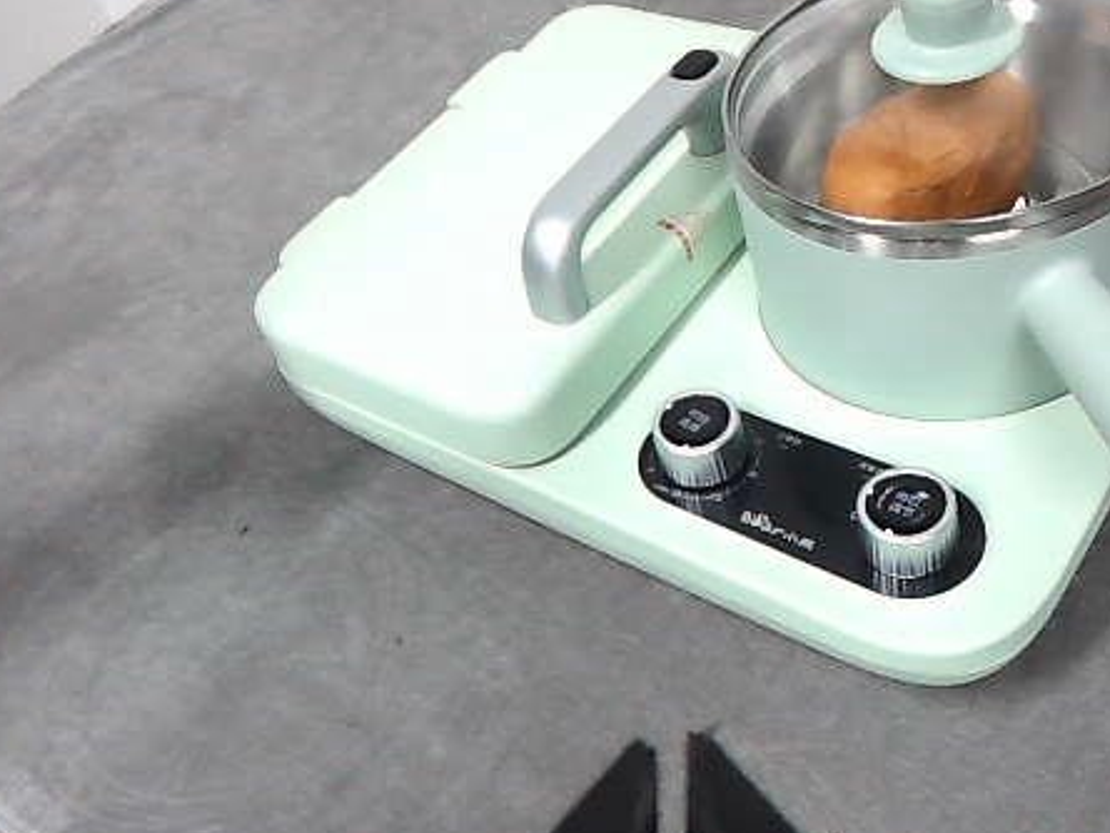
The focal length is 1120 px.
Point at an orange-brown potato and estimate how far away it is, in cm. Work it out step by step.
Position in the image: (936, 150)
Endpoints: (824, 171), (1033, 136)
Size in pixels = √((1033 - 824)² + (171 - 136)²) = 212 px
Actual size ≈ 7.2 cm
Distance from the camera = focal length · actual size / size in pixels = 1120 · 7.2 / 212 = 38.0 cm
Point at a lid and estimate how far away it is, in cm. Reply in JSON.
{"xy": [1098, 48], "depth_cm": 39.4}
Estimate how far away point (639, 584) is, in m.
0.464
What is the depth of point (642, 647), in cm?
44.5
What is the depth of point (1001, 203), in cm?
39.1
